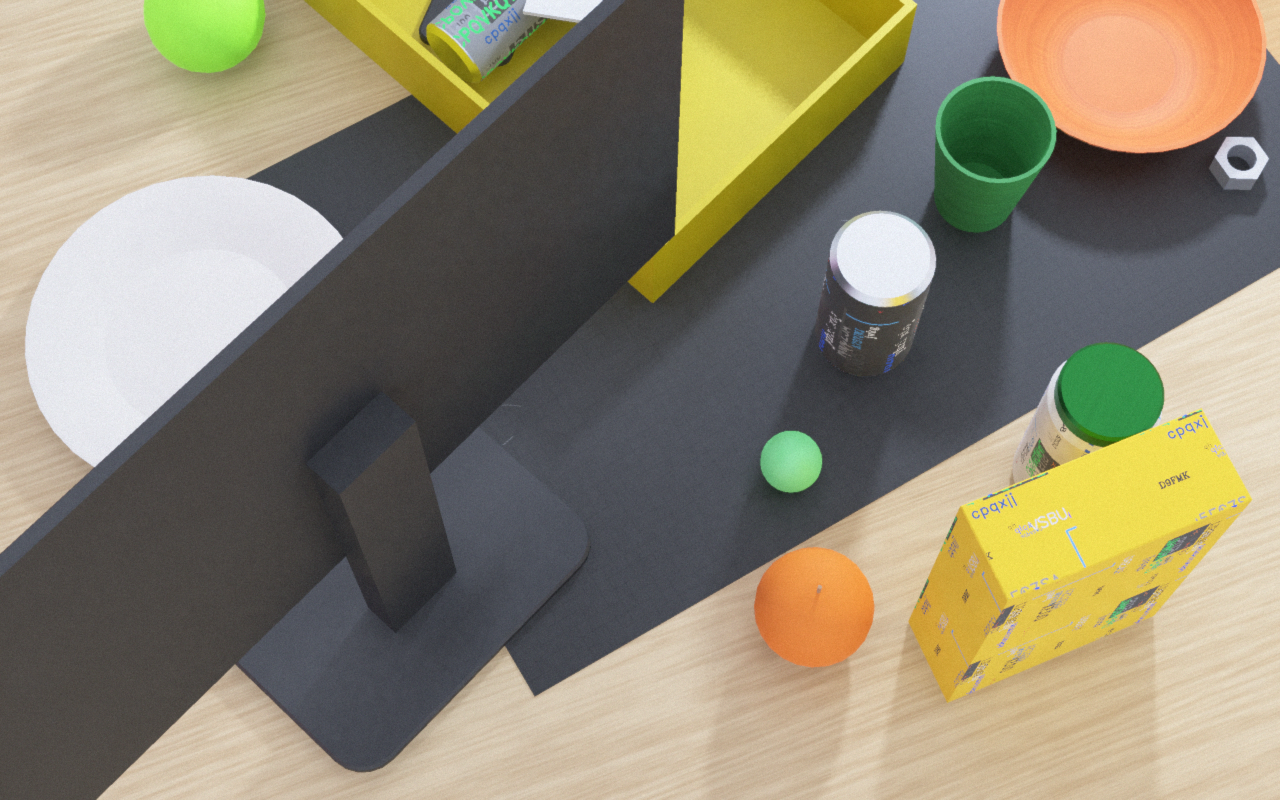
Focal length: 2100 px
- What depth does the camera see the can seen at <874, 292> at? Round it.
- Around 4 feet
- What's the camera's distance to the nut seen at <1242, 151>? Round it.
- Around 5 feet
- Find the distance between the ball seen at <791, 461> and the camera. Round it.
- Around 4 feet
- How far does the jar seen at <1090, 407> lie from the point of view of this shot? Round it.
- Around 4 feet
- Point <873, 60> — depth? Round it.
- Around 5 feet
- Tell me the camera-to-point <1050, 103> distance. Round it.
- Around 5 feet
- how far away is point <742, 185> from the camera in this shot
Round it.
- Around 5 feet
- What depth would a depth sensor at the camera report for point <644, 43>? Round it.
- Around 3 feet
